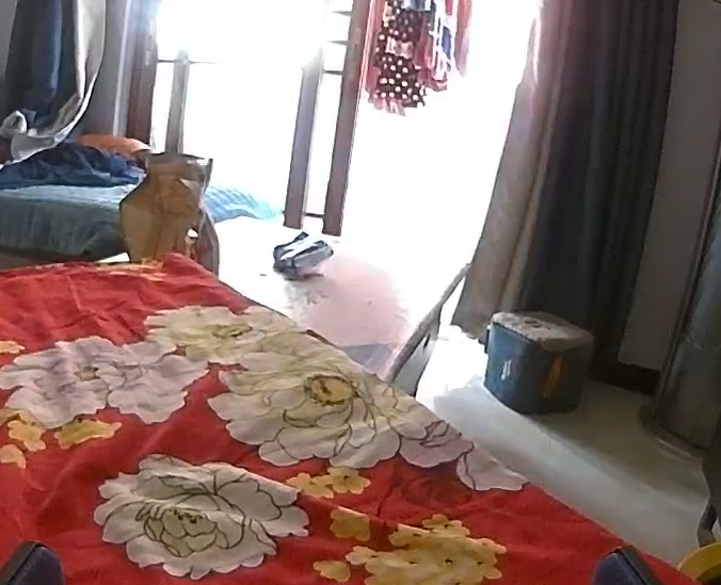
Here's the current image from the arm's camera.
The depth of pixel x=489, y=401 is 198 centimetres.
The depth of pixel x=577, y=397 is 198 centimetres.
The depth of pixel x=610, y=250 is 207 centimetres.
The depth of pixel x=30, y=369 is 45 centimetres.
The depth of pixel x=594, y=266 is 207 centimetres.
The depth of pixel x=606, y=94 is 193 centimetres.
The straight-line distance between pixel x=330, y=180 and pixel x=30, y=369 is 227 centimetres.
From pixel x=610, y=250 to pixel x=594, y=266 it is 8 centimetres.
